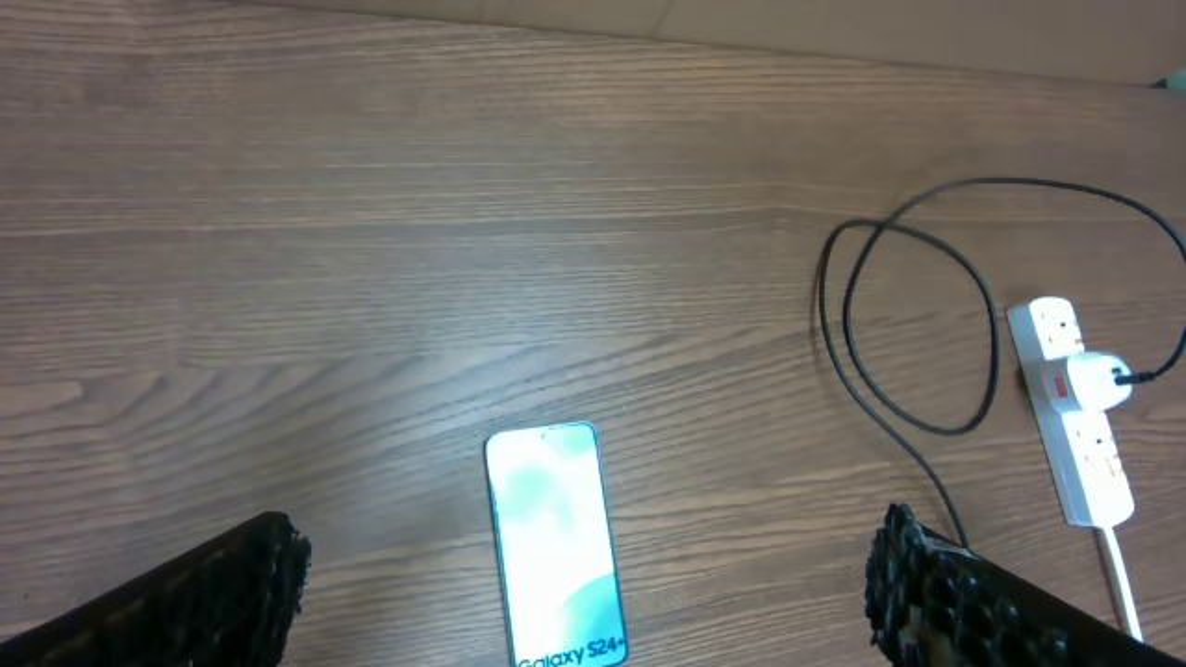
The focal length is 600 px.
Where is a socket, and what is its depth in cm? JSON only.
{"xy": [1044, 323], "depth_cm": 55.0}
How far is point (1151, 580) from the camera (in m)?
0.564
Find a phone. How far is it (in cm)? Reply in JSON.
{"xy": [562, 591], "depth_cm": 38.8}
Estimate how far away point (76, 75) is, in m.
0.370
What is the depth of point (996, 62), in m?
0.627
